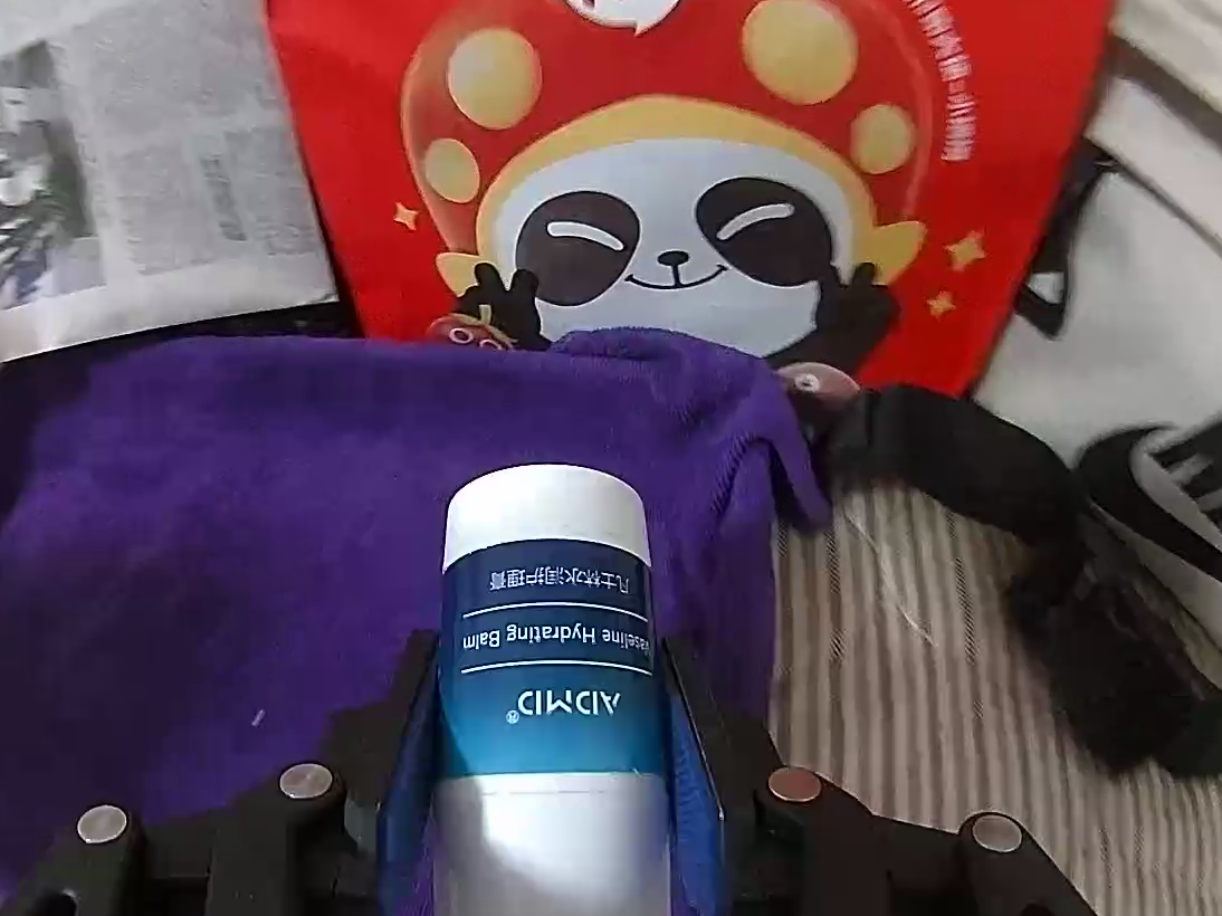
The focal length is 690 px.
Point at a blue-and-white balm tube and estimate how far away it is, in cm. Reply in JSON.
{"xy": [551, 769], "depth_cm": 8.4}
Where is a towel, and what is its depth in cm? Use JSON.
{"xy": [166, 556], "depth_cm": 22.0}
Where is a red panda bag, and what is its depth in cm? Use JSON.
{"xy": [706, 27], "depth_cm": 13.9}
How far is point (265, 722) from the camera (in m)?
0.184
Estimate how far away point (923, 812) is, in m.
0.156
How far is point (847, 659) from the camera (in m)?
0.188
